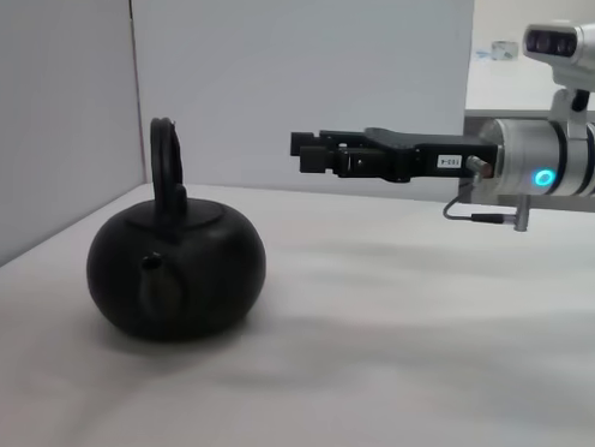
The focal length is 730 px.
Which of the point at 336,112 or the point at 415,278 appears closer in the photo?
the point at 415,278

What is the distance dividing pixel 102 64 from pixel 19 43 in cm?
14.6

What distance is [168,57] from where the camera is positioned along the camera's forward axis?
89.7 cm

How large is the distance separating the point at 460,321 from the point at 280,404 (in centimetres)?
18.2

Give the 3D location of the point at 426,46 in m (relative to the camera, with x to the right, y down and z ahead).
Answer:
(0.145, -0.199, 0.826)

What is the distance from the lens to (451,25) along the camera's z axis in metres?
0.813

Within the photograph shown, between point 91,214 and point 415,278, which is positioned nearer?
point 415,278

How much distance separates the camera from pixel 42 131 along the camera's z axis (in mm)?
735

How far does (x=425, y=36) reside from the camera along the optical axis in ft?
2.700

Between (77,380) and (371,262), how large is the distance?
0.997 ft

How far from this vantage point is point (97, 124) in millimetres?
834

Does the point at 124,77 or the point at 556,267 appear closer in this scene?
the point at 556,267

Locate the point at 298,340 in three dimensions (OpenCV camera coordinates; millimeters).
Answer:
(0, 88, 548)

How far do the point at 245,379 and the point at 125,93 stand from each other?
0.502m

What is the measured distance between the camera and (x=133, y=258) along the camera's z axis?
0.515 meters

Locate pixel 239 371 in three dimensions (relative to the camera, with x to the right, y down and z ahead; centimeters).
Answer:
(-4.0, 10.3, 50.7)

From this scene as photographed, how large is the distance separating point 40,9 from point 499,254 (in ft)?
1.646

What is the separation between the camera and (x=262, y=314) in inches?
23.26

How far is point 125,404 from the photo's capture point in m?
0.470

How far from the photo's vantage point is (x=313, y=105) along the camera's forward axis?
87.8cm

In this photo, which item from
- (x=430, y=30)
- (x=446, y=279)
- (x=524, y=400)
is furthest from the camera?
(x=430, y=30)

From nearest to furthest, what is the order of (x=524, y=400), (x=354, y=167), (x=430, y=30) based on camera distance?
(x=524, y=400)
(x=354, y=167)
(x=430, y=30)

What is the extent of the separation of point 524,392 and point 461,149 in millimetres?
170
